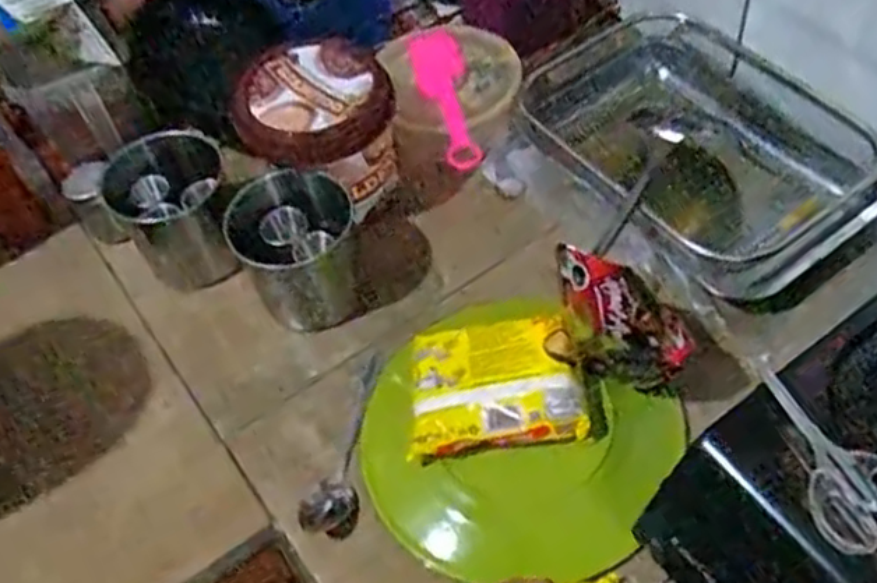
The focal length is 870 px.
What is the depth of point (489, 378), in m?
0.618
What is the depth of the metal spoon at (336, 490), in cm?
67.6
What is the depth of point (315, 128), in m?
0.709
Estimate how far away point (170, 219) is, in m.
0.724
